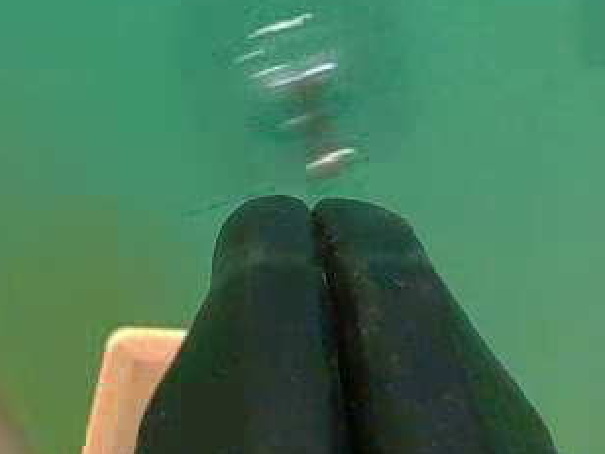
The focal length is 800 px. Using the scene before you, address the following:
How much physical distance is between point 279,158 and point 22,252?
0.069 m

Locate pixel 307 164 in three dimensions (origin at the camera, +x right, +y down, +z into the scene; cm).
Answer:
(0.1, -1.6, 20.6)

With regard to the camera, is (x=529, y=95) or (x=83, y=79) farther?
(x=529, y=95)

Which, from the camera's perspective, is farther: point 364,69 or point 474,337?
point 364,69

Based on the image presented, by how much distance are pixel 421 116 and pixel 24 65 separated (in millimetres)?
101

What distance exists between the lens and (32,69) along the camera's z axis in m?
0.173

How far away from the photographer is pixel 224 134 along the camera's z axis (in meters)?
0.195

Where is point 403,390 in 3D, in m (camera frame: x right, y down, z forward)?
(0.008, 0.013, 0.064)

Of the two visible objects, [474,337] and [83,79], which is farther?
[83,79]

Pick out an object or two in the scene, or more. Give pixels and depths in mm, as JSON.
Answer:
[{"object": "hooks", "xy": [303, 75], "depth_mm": 193}]

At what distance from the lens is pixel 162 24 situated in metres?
0.176

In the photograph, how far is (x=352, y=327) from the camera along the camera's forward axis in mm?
70

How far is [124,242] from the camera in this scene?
202mm

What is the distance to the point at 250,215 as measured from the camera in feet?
0.299

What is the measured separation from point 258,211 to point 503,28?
134mm

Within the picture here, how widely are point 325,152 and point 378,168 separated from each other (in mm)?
16

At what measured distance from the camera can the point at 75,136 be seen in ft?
0.603

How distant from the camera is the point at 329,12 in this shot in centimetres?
18.7
